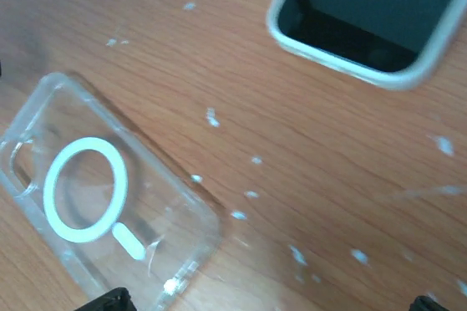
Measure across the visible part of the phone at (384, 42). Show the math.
Actual size ≈ 7.0 cm
Edge pixels: (278, 42), (449, 42)
Size in the image = 449 - 278 = 171 px
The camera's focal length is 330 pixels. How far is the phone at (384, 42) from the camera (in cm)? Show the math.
Distance from the camera = focal length · actual size / size in the image = 330 · 7.0 / 171 = 13.5 cm
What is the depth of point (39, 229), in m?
0.194
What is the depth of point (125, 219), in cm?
17.5
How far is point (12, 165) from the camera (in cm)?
20.9
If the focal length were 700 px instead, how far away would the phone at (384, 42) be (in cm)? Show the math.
Distance from the camera = focal length · actual size / size in the image = 700 · 7.0 / 171 = 28.7 cm
